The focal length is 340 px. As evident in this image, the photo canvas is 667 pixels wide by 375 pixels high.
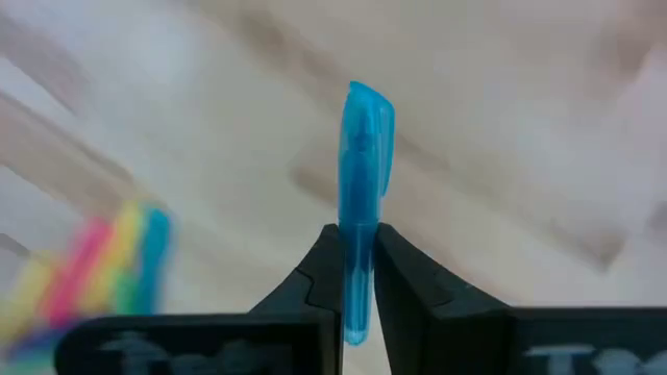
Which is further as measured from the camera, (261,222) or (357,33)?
(261,222)

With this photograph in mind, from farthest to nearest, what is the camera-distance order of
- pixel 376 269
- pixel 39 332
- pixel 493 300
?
1. pixel 39 332
2. pixel 376 269
3. pixel 493 300

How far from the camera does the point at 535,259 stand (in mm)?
168

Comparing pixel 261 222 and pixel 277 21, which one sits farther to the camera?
pixel 261 222

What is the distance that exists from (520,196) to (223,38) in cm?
17.0

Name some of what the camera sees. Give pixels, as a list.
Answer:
- blue marker [366, 156]

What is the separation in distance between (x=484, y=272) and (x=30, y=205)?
27.8cm

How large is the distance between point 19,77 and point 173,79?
104 millimetres

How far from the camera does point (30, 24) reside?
0.196m

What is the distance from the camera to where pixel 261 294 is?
0.199 meters

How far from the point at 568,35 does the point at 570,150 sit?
0.167 feet

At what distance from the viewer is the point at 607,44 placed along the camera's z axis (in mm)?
147

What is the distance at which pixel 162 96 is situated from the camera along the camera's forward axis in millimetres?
189

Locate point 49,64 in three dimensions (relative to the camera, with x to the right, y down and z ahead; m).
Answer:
(-0.166, -0.071, 0.199)

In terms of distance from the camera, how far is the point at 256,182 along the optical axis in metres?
0.187

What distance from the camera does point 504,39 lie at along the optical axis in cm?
15.4

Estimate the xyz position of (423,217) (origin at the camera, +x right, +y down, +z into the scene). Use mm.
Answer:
(47, 16, 174)

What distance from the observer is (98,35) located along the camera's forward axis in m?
0.190
